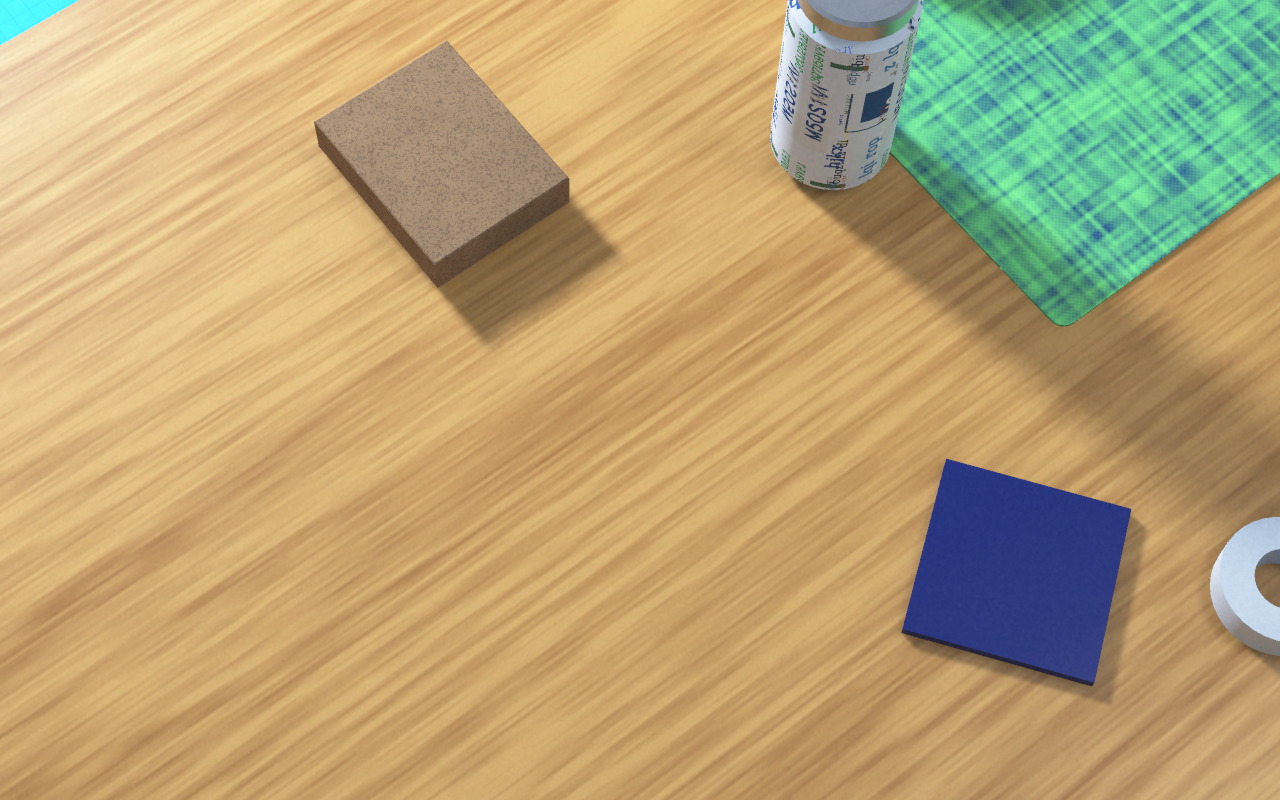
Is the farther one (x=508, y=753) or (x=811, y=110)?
(x=811, y=110)

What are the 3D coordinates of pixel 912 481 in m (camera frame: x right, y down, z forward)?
(0.138, 0.041, 1.135)

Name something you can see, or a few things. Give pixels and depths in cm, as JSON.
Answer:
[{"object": "tile", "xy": [1018, 572], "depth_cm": 110.9}]

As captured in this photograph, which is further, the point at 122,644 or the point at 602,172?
the point at 602,172

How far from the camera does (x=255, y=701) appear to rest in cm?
107.7

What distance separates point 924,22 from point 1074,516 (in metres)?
0.309

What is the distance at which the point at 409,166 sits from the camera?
1.181 meters

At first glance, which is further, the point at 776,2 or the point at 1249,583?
the point at 776,2

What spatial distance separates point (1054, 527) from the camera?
44.09 inches

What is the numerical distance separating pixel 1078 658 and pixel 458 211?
0.390m

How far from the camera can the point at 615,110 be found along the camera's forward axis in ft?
4.034

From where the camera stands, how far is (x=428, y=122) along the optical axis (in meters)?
1.193

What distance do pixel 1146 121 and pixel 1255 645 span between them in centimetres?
30.7

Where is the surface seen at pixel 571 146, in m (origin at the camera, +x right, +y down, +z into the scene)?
(-0.037, -0.138, 1.219)

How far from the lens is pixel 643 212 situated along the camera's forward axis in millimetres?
1202

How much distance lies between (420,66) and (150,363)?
0.217 metres

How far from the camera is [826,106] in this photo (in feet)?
3.715

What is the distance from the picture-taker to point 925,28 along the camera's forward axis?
4.122 ft
